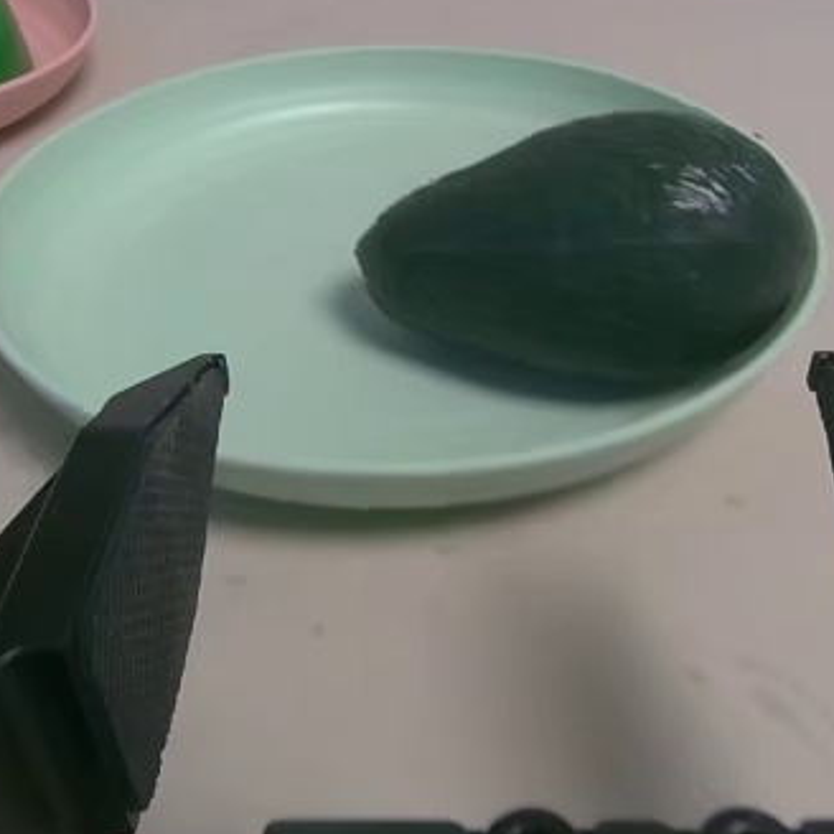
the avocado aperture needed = 55mm
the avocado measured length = 93mm
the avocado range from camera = 189mm
